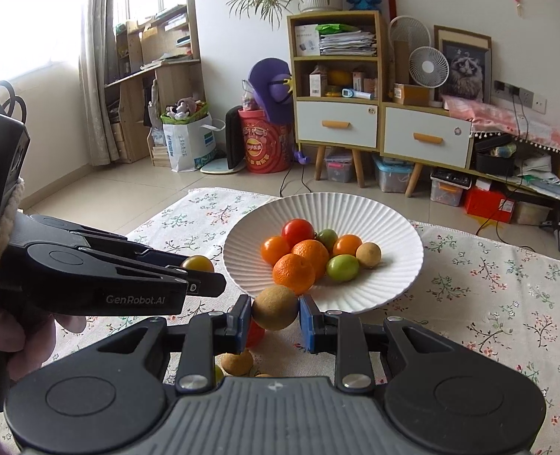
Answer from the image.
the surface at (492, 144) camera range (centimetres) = 78.2
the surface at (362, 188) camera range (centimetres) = 120.4
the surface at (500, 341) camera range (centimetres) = 18.4
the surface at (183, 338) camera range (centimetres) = 8.4
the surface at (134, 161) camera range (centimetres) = 193.9
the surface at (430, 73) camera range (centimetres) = 87.2
